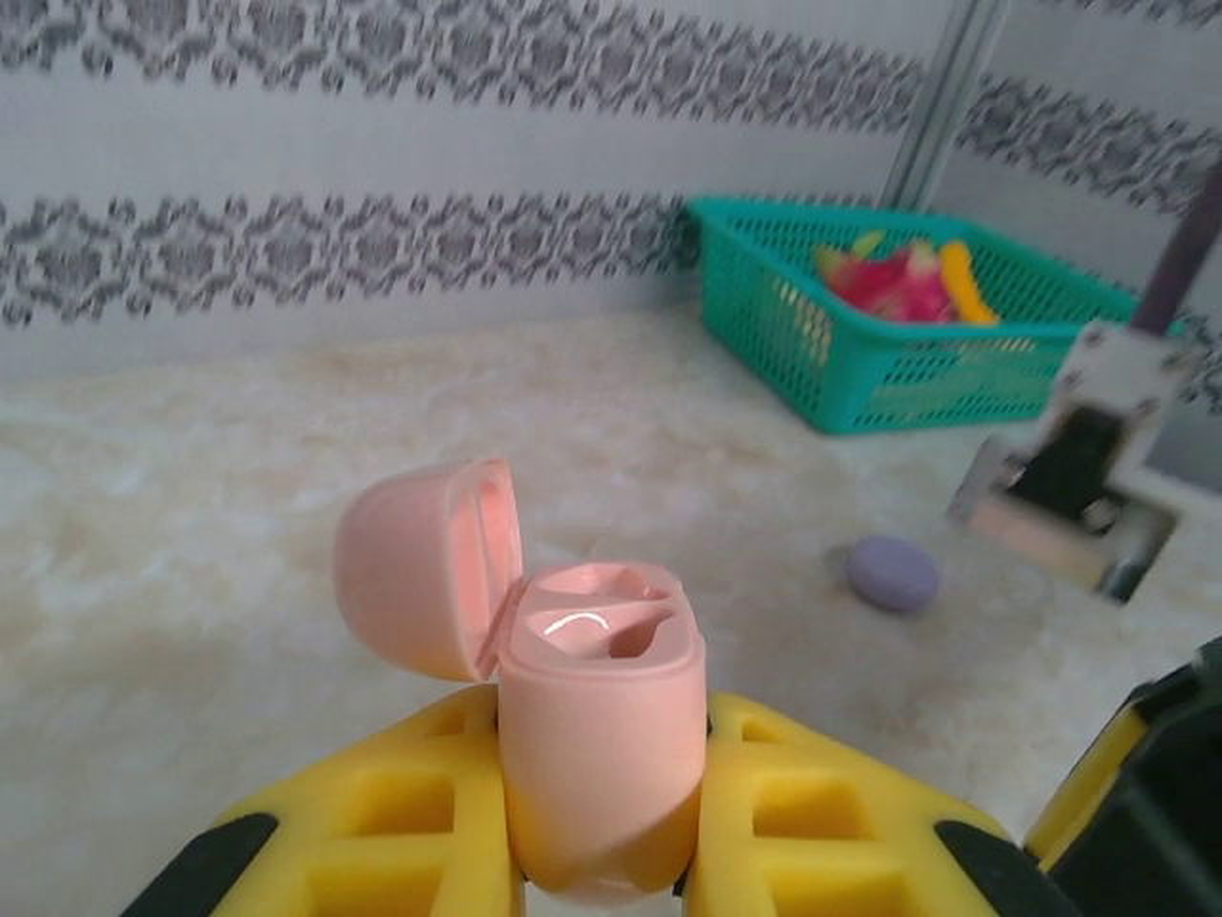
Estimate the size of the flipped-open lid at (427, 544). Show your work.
Real size ≈ 2.2 cm
Edge pixels: (427, 470), (427, 673)
Apparent size = 673 - 470 = 203 px
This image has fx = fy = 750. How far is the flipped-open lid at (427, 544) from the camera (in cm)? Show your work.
Distance from the camera = focal length · real size / apparent size = 750 · 2.2 / 203 = 8.1 cm
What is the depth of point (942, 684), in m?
0.37
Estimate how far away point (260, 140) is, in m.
0.44
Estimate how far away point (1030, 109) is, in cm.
70.5
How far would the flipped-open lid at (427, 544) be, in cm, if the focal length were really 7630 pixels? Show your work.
Distance from the camera = focal length · real size / apparent size = 7630 · 2.2 / 203 = 82.7 cm
